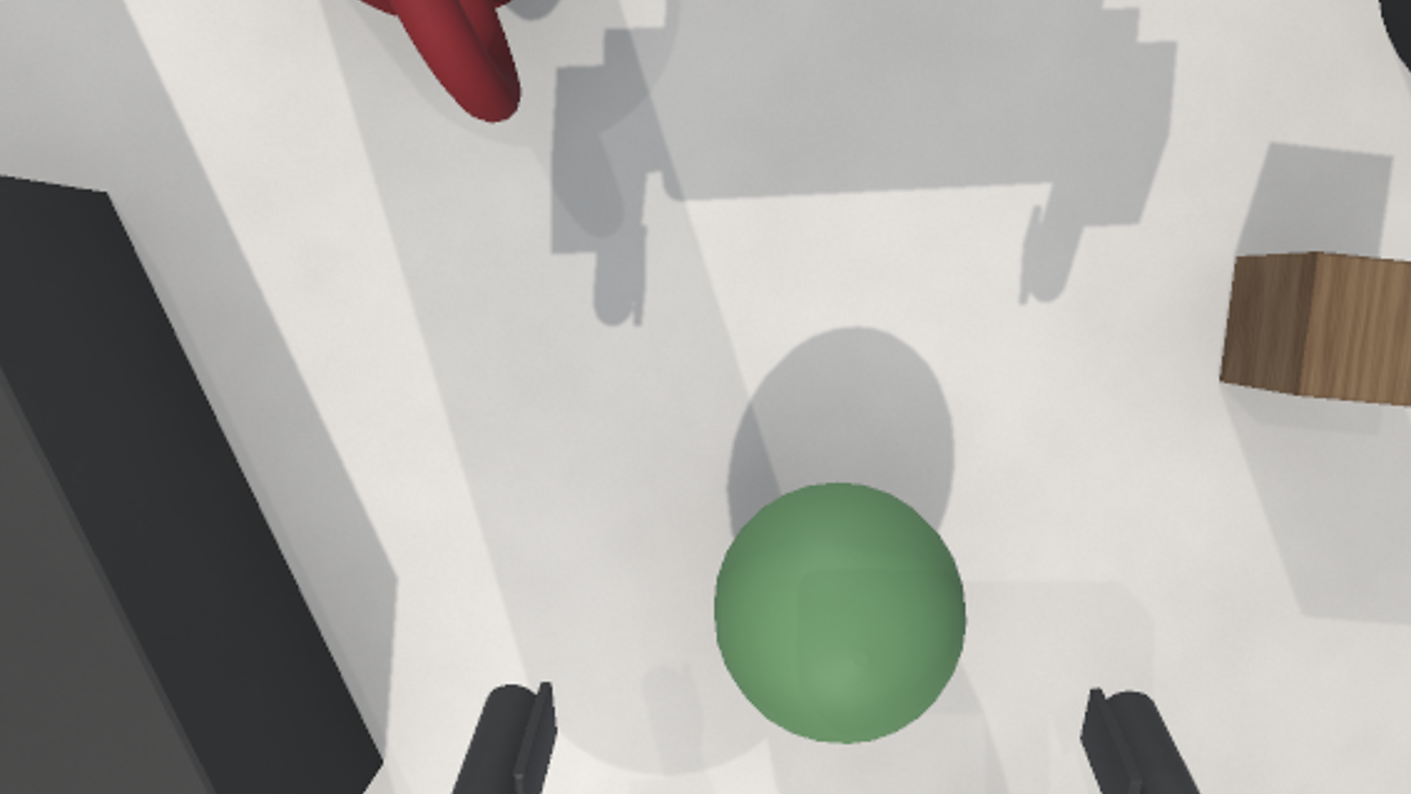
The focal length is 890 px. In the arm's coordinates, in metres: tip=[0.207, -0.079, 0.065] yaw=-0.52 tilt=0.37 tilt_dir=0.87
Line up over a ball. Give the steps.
Ball: pixel (839, 613)
Where the gripper would land: (801, 647)
Gap right in the image ≈ 0.007 m
Gap up in the image ≈ 0.008 m
Image right, in the arm's axes = (cos(yaw), sin(yaw)) = (cos(-0.52), sin(-0.52)) = (0.868, -0.497)
Image up, in the arm's axes = (-sin(yaw), cos(yaw)) = (0.497, 0.868)
Move = gap right · image right + gap up · image up = 0.007 · (0.868, -0.497) + 0.008 · (0.497, 0.868) = (0.010, 0.003) m
New position = tip + move = (0.207, -0.079) + (0.010, 0.003) = (0.217, -0.076) m
Length of the move = √(0.010² + 0.003²) = 0.010 m
Lined up to begin with (within 0.02 m)? 0.010 < 0.02, so yes
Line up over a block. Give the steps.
Block: pixel (1337, 327)
Where the gripper would land: (801, 647)
Gap right in the image ≈ 0.123 m
Gap up in the image ≈ 0.062 m
Image right, in the arm's axes = (cos(yaw), sin(yaw)) = (cos(-0.52), sin(-0.52)) = (0.868, -0.497)
Image up, in the arm's axes = (-sin(yaw), cos(yaw)) = (0.497, 0.868)
Move = gap right · image right + gap up · image up = 0.123 · (0.868, -0.497) + 0.062 · (0.497, 0.868) = (0.138, -0.007) m
New position = tip + move = (0.207, -0.079) + (0.138, -0.007) = (0.345, -0.086) m
Length of the move = √(0.138² + (-0.007)²) = 0.138 m
Lined up to begin with (within 0.02 m)? 0.138 ≥ 0.02, so no
